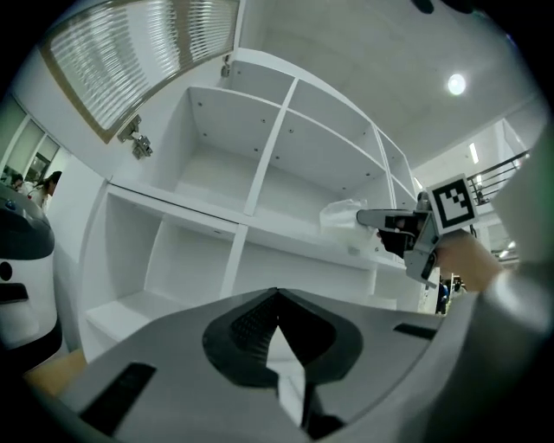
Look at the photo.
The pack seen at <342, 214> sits 25.4 centimeters from the camera.
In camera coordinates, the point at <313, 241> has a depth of 22.5 centimeters.
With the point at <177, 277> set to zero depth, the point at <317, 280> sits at 14.7 centimeters.
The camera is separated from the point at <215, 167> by 44.8 centimeters.
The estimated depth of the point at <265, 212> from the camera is 46.8 centimeters.
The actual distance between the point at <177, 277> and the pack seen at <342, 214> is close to 49.5 centimeters.
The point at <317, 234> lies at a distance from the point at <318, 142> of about 33.8 centimeters.
